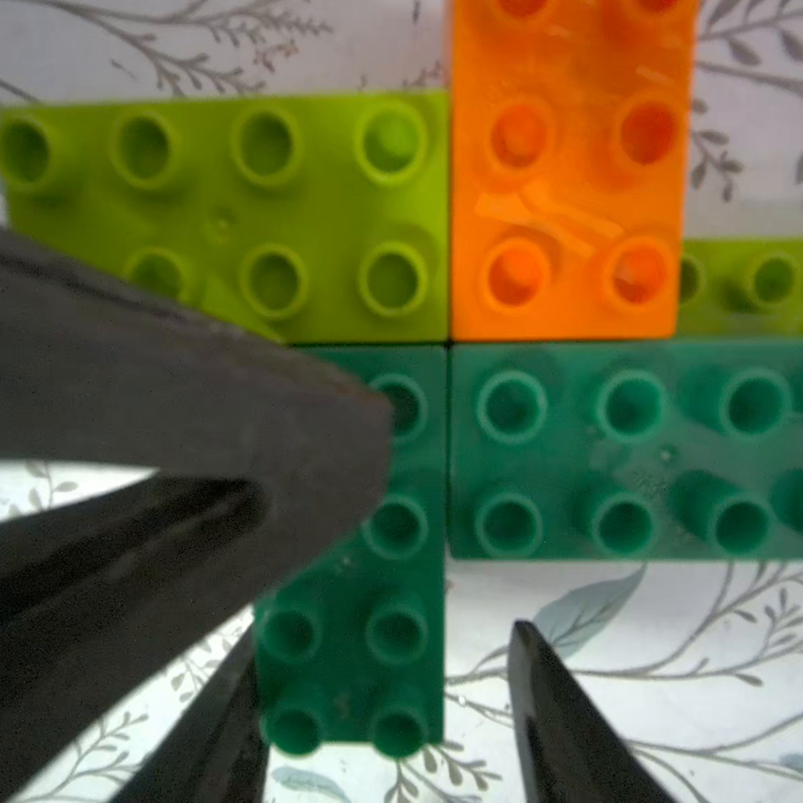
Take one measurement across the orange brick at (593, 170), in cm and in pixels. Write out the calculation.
Actual span ≈ 3.6 cm
Opposite edges: (453, 170), (684, 170)
Span in pixels = 684 - 453 = 231 px
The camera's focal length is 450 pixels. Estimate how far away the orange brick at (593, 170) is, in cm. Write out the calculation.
Distance = focal length * actual span / span in pixels = 450 * 3.6 / 231 = 7.0 cm
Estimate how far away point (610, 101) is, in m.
0.068
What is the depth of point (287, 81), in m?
0.096
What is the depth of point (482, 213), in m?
0.072
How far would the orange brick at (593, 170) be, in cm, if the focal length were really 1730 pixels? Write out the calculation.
Distance = focal length * actual span / span in pixels = 1730 * 3.6 / 231 = 27.0 cm
